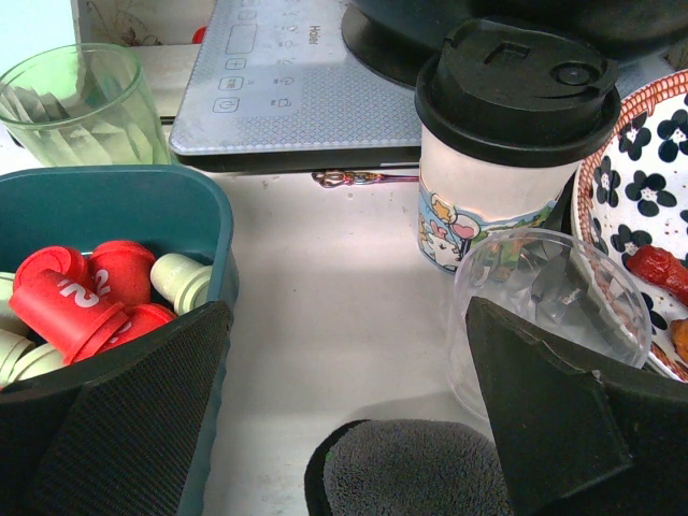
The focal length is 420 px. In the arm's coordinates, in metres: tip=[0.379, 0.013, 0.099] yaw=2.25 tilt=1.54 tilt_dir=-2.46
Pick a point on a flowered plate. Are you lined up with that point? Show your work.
Flowered plate: at (629, 204)
Going straight down, the gripper lands at: (344, 401)
Offset right in the picture ≈ 0.162 m
Offset up in the picture ≈ 0.092 m
Picture right, in the arm's axes = (cos(yaw), sin(yaw)) = (cos(2.25), sin(2.25)) = (-0.628, 0.778)
Picture up, in the arm's axes = (-sin(yaw), cos(yaw)) = (-0.778, -0.628)
Move = offset right × picture right + offset up × picture up = 0.162 × (-0.628, 0.778) + 0.092 × (-0.778, -0.628) = (-0.173, 0.068) m
Goal = tip + move = (0.379, 0.013) + (-0.173, 0.068) = (0.206, 0.081) m
Length of the move = √((-0.173)² + 0.068²) = 0.186 m
Lined up (within 0.02 m)? 0.186 ≥ 0.02, so no
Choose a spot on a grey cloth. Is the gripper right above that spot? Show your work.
Grey cloth: at (390, 468)
Going straight down, the gripper lands at: (344, 401)
Offset right in the picture ≈ 0.021 m
Offset up in the picture ≈ -0.040 m
Picture right, in the arm's axes = (cos(yaw), sin(yaw)) = (cos(2.25), sin(2.25)) = (-0.628, 0.778)
Picture up, in the arm's axes = (-sin(yaw), cos(yaw)) = (-0.778, -0.628)
Move = offset right × picture right + offset up × picture up = 0.021 × (-0.628, 0.778) + (-0.040) × (-0.778, -0.628) = (0.018, 0.041) m
Goal = tip + move = (0.379, 0.013) + (0.018, 0.041) = (0.397, 0.054) m
Length of the move = √(0.018² + 0.041²) = 0.045 m
Lined up (within 0.02 m)? 0.045 ≥ 0.02, so no
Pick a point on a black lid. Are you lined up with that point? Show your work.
Black lid: at (517, 94)
Going straight down, the gripper lands at: (344, 401)
Offset right in the picture ≈ 0.074 m
Offset up in the picture ≈ 0.076 m
Picture right, in the arm's axes = (cos(yaw), sin(yaw)) = (cos(2.25), sin(2.25)) = (-0.628, 0.778)
Picture up, in the arm's axes = (-sin(yaw), cos(yaw)) = (-0.778, -0.628)
Move = offset right × picture right + offset up × picture up = 0.074 × (-0.628, 0.778) + 0.076 × (-0.778, -0.628) = (-0.106, 0.010) m
Goal = tip + move = (0.379, 0.013) + (-0.106, 0.010) = (0.273, 0.023) m
Length of the move = √((-0.106)² + 0.010²) = 0.106 m
Lined up (within 0.02 m)? 0.106 ≥ 0.02, so no
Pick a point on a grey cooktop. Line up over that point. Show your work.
Grey cooktop: at (277, 86)
Going straight down, the gripper lands at: (344, 401)
Offset right in the picture ≈ -0.045 m
Offset up in the picture ≈ 0.206 m
Picture right, in the arm's axes = (cos(yaw), sin(yaw)) = (cos(2.25), sin(2.25)) = (-0.628, 0.778)
Picture up, in the arm's axes = (-sin(yaw), cos(yaw)) = (-0.778, -0.628)
Move = offset right × picture right + offset up × picture up = -0.045 × (-0.628, 0.778) + 0.206 × (-0.778, -0.628) = (-0.132, -0.164) m
Goal = tip + move = (0.379, 0.013) + (-0.132, -0.164) = (0.247, -0.151) m
Length of the move = √((-0.132)² + (-0.164)²) = 0.211 m
Already lined up (within 0.02 m)? 0.211 ≥ 0.02, so no
